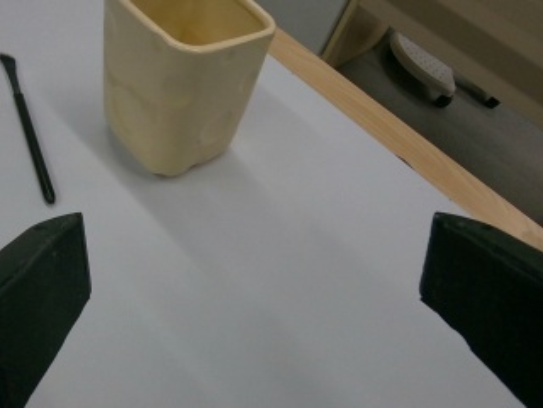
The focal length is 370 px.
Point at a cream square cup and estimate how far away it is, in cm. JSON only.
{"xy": [185, 46], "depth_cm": 18.2}
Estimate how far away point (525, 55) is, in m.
1.051
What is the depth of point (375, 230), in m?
0.295
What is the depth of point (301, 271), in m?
0.255
